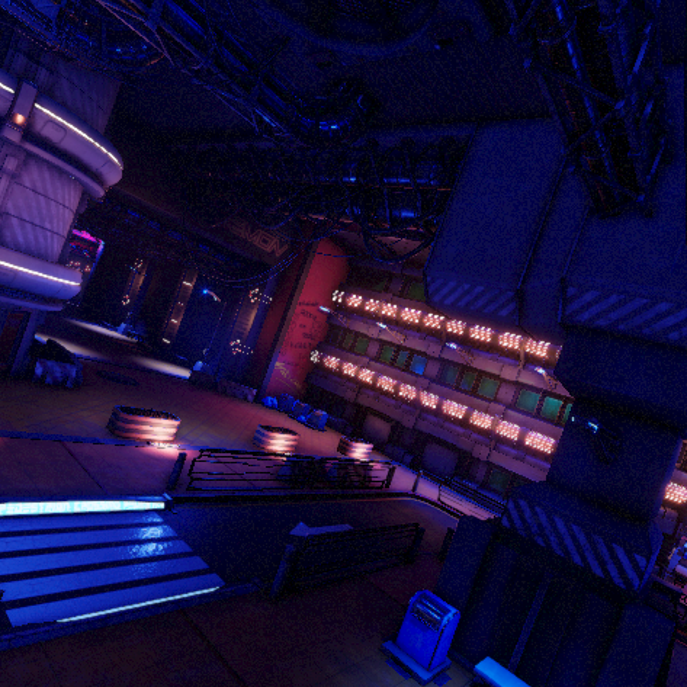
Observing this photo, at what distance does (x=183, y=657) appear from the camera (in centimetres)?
694

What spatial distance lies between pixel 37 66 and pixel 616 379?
1809cm

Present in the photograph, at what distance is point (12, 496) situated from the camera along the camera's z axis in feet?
32.4

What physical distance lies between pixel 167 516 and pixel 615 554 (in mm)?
10090

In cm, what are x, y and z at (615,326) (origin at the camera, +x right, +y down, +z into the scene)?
(547, -33, 912)

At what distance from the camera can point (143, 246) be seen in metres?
30.6

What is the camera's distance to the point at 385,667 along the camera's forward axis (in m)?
8.23

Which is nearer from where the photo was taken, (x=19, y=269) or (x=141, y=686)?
(x=141, y=686)

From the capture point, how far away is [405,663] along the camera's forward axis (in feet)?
27.4

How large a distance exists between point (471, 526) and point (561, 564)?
1829 mm

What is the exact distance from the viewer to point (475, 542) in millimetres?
9472

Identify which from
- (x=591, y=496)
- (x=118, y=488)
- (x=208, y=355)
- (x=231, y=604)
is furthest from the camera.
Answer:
(x=208, y=355)

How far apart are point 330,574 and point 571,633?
5.38 metres

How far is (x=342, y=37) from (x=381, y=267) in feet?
74.1

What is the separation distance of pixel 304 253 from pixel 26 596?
27377mm

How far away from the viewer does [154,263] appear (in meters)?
44.8

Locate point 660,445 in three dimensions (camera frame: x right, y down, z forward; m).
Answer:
(6.16, 1.99, 8.68)

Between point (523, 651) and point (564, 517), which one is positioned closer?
point (523, 651)

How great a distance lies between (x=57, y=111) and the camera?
14780 millimetres

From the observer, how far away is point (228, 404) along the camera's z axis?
28.0 meters

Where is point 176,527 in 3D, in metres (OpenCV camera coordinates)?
(-4.02, 4.49, 11.26)

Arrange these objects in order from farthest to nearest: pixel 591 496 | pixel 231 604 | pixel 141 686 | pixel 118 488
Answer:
pixel 118 488 > pixel 591 496 > pixel 231 604 > pixel 141 686

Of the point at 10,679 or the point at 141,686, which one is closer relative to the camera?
the point at 10,679
